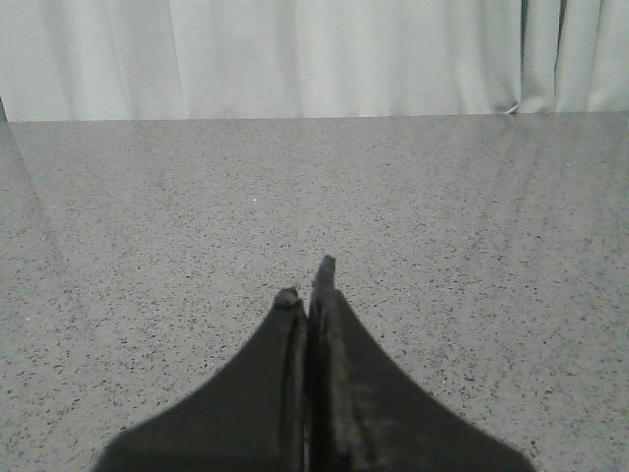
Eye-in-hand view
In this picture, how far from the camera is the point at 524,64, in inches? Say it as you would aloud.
twenty-nine inches
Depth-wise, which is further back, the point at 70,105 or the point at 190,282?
the point at 70,105
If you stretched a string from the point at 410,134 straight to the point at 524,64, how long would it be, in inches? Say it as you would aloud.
eight inches
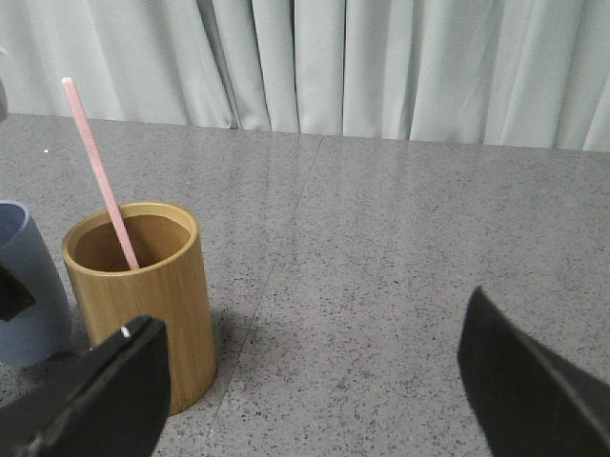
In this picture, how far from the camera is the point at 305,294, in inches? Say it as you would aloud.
seventeen inches
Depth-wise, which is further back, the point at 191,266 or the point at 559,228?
the point at 559,228
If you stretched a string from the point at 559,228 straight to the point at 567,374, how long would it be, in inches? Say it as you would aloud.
twenty inches
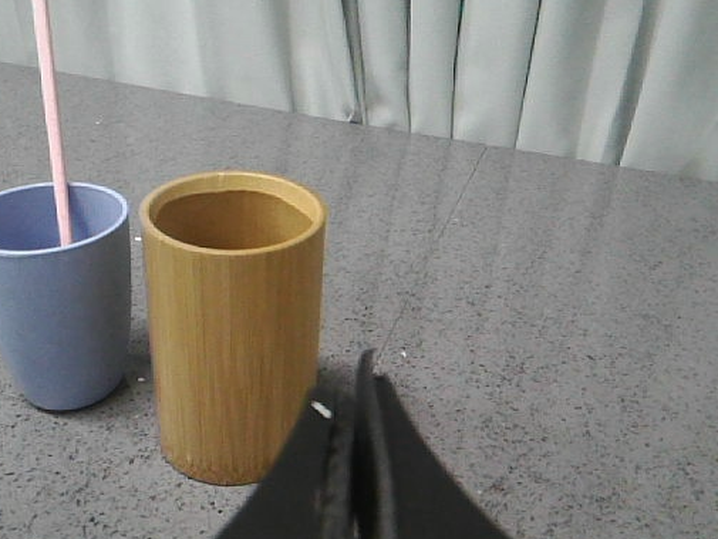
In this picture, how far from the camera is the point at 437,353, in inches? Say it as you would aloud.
seventeen inches
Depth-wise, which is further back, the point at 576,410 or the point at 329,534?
the point at 576,410
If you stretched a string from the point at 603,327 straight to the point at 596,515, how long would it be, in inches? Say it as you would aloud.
seven inches
